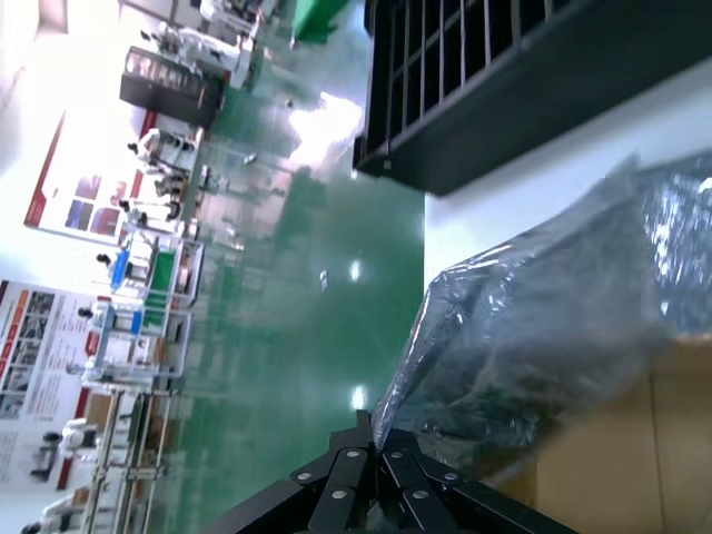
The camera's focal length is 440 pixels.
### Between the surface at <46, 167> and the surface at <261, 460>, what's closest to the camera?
Going with the surface at <261, 460>.

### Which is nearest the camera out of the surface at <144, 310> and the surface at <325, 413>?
That would be the surface at <325, 413>.

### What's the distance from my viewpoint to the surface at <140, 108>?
About 7.11 m from the camera.

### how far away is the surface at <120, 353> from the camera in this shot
That's 5.82 m.

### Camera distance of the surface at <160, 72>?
It's about 6.72 m away.

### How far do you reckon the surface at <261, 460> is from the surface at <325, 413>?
My estimate is 1.02 m.

